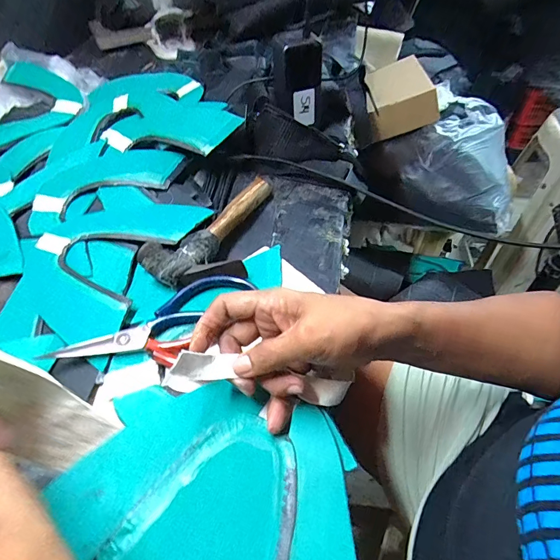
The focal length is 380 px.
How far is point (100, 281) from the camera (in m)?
0.398
